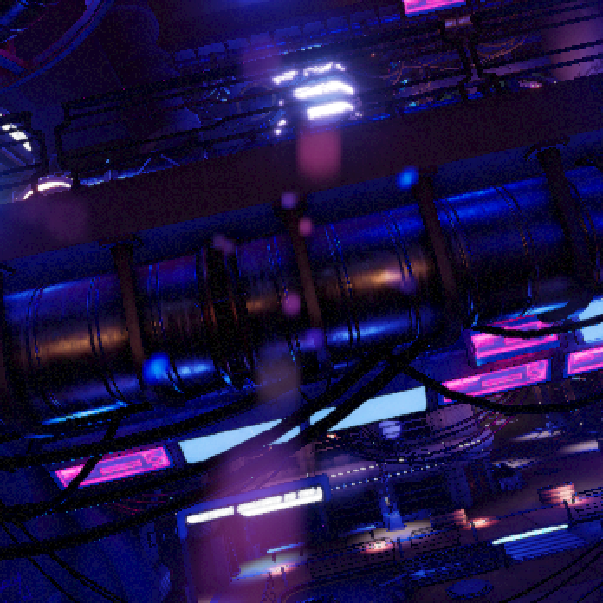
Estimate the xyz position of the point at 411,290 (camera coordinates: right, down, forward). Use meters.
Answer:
(1.25, -0.15, 6.30)

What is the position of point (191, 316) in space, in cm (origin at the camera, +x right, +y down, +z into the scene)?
(-124, 14, 627)

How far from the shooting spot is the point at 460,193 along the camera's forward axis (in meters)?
6.85

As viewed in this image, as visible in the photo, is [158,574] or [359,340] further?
[158,574]

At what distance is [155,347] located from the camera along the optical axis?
6296 mm

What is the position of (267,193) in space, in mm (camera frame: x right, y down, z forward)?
(-377, -1234, 6124)

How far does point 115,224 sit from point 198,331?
1.52 m

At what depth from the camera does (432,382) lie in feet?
26.2

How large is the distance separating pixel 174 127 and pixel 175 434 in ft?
136

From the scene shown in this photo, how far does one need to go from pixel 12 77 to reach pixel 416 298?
8253 mm

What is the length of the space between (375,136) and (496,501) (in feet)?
130

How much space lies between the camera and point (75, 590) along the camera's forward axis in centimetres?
2222

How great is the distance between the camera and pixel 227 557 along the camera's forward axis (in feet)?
121

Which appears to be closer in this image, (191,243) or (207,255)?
(207,255)

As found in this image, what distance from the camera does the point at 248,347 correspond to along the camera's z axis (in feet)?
20.7

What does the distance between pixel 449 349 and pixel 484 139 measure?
61.0 ft

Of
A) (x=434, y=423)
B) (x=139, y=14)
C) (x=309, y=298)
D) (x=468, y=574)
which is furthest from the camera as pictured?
(x=139, y=14)

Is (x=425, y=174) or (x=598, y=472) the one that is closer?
(x=425, y=174)

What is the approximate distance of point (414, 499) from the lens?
4062 cm

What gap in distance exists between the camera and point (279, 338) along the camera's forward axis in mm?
6387

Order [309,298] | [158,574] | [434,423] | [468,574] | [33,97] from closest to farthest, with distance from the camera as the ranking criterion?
[309,298]
[158,574]
[468,574]
[434,423]
[33,97]

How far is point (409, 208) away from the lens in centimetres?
667

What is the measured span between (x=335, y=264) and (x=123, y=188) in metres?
2.55
